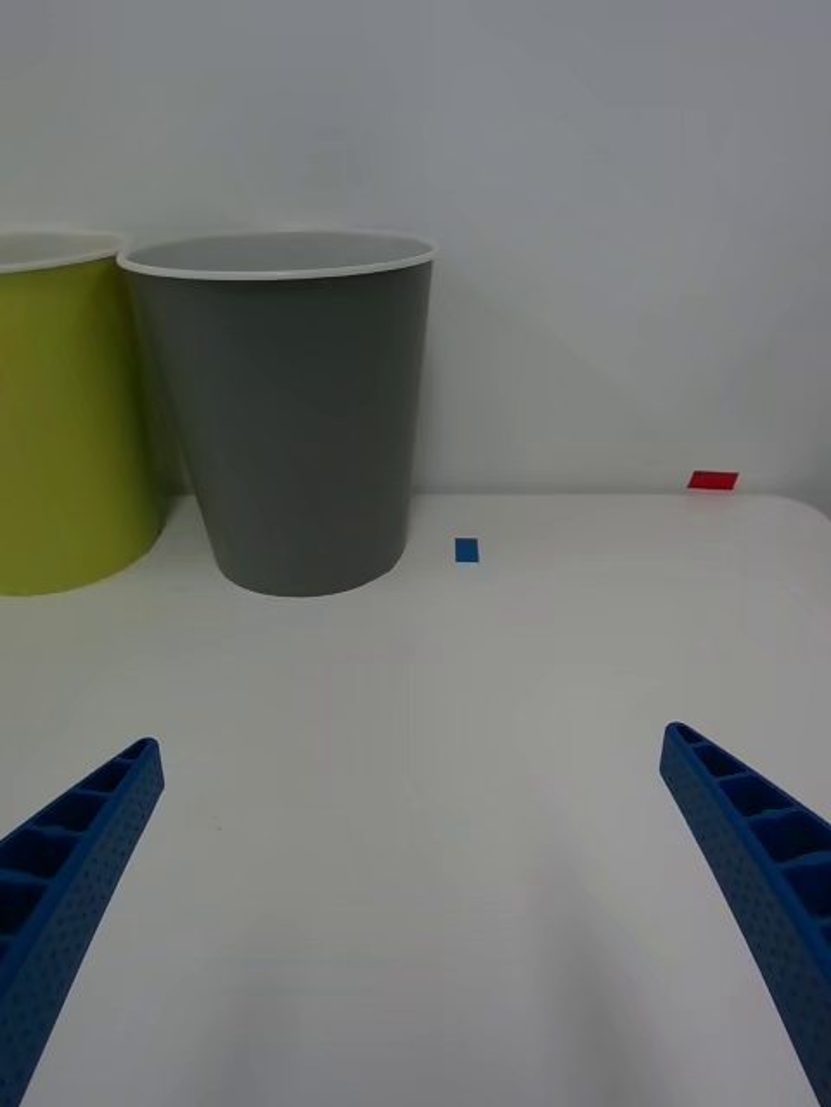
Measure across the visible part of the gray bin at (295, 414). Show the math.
True size ≈ 28.7 cm
Edge pixels: (276, 232), (276, 595)
Apparent size = 595 - 232 = 363 px
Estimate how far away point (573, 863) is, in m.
0.308
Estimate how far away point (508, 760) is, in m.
0.366
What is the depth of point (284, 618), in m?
0.489
